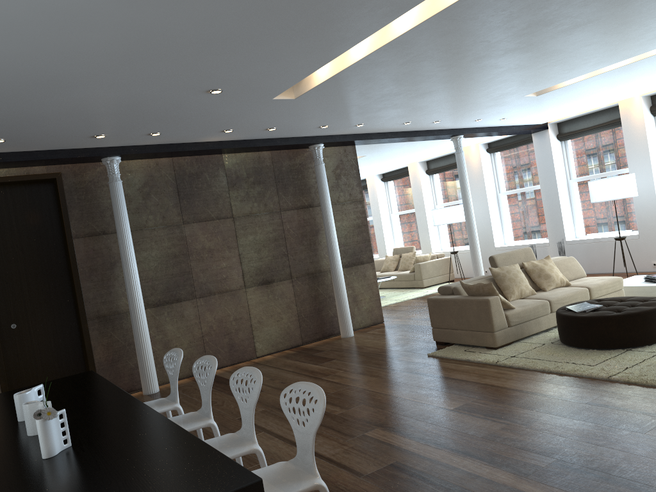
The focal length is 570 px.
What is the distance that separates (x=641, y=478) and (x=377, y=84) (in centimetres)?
423

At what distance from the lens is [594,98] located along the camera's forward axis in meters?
8.99

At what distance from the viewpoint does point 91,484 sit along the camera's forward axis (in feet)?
7.35

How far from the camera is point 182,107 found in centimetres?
551

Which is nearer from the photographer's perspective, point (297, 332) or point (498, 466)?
point (498, 466)

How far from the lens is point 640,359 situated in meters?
5.02

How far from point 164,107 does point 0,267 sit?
2.99 meters

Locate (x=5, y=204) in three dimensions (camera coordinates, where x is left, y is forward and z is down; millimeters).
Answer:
(3790, 6675, -485)

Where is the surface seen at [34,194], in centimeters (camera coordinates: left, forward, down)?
(354, 684, -62)

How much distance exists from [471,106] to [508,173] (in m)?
4.98

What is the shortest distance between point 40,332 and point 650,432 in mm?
6325

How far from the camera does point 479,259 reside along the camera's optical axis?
32.9 feet

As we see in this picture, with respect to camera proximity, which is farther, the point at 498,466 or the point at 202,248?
the point at 202,248

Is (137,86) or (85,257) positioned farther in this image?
(85,257)

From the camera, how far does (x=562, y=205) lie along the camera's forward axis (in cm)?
1117

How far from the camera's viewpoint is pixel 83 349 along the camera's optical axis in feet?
22.9

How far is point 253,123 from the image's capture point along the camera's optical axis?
22.1ft

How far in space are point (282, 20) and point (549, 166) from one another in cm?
882

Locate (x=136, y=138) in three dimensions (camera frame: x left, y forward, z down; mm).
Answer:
(2198, 6510, -1230)

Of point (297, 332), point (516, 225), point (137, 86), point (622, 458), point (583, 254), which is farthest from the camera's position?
point (516, 225)

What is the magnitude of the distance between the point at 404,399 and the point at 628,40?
13.9 ft

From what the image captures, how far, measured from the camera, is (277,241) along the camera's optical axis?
27.1 feet

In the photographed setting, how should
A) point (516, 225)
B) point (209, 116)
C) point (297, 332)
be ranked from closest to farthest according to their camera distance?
point (209, 116), point (297, 332), point (516, 225)
